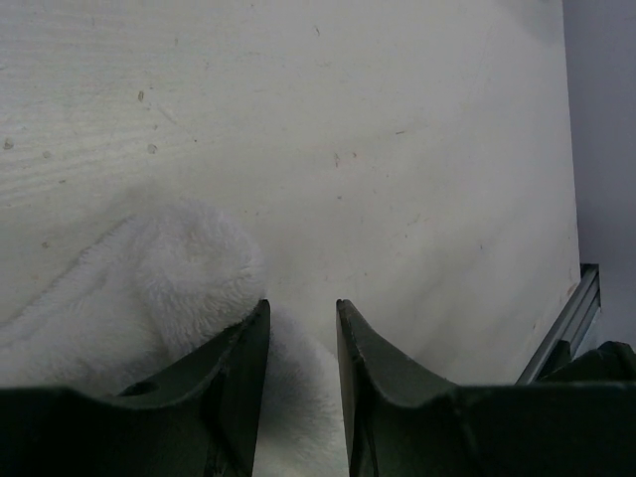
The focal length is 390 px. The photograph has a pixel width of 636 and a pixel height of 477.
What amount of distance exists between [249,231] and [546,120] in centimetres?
42.4

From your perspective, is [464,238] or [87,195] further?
[464,238]

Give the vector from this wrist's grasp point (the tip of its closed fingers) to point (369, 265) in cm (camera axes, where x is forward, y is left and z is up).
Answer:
(8.0, -3.4, 1.0)

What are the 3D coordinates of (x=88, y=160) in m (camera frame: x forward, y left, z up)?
(0.128, 0.078, 0.027)

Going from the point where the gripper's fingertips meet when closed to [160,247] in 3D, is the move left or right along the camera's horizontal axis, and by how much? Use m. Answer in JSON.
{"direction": "left", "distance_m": 0.050}

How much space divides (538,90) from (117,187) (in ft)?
1.480

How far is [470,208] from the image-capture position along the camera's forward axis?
0.317m

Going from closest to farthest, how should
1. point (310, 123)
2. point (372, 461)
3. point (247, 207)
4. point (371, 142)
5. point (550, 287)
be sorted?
point (372, 461), point (247, 207), point (310, 123), point (371, 142), point (550, 287)

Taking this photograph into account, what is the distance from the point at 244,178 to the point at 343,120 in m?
0.073

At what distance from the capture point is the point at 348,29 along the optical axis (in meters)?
0.213

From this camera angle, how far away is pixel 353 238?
21.9 centimetres

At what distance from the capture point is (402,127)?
0.250 metres

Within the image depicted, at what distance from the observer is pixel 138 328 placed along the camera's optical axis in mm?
129

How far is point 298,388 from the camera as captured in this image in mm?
152

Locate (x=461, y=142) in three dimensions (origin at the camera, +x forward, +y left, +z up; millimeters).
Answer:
(305, -108, 78)

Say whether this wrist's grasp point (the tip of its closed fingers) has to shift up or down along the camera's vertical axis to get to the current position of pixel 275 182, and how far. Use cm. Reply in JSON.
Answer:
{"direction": "up", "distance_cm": 5.2}

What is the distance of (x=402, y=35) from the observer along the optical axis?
248 mm

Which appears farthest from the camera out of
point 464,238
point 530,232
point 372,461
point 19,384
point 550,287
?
point 550,287

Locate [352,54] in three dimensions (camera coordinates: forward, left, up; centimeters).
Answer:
(21.5, -1.6, 10.5)

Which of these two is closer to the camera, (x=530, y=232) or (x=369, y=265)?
(x=369, y=265)

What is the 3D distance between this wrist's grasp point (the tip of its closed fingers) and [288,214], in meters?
0.055

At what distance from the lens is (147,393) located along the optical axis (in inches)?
2.70

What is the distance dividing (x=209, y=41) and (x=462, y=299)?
256 millimetres

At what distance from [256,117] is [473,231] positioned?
21.9 cm

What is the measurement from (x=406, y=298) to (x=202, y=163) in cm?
16.1

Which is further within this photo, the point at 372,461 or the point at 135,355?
the point at 135,355

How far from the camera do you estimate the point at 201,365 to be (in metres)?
0.087
